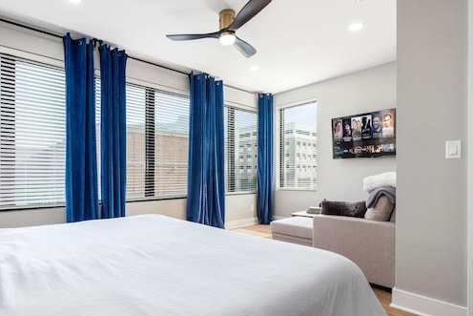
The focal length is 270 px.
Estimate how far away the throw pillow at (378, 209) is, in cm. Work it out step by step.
Opposite edges: (367, 209), (394, 209)
Real span ≈ 25.0 cm
Span in the image = 394 − 367 = 27 px
Depth = focal length × real span ÷ span in the image = 270 × 25.0 ÷ 27 = 250.0 cm
